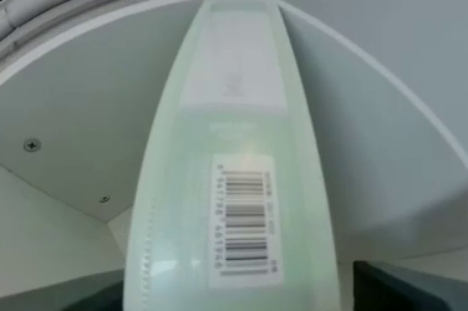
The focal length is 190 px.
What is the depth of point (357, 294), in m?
0.09
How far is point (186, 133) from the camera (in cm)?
6.9
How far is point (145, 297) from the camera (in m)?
0.05
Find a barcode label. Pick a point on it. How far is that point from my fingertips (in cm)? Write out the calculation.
Where the fingertips would meet: pixel (275, 264), depth ≈ 11.0 cm
Barcode label: pixel (255, 265), depth ≈ 5.0 cm
Ahead = object depth - fingertip depth = 5.0 - 11.0 = -6.0 cm
Right of the fingertips ≈ -1.0 cm
Down from the fingertips ≈ -2.9 cm
Distance = √(ahead² + right² + down²) = √((-6.0)² + (-1.0)² + (-2.9)²) = 6.7 cm
